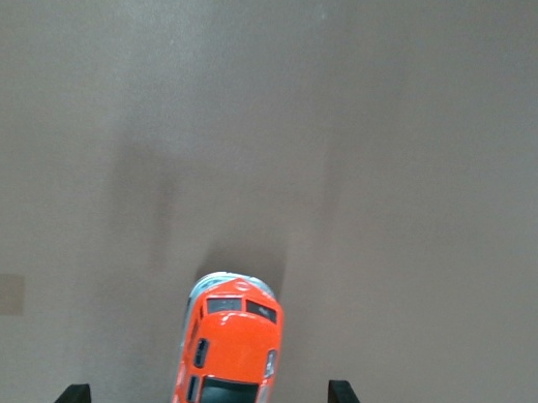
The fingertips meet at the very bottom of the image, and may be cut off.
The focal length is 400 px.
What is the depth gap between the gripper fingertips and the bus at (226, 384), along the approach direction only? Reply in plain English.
Along the gripper's pointing direction, the bus at (226, 384) lies ahead of the fingertips by 0.021 meters.

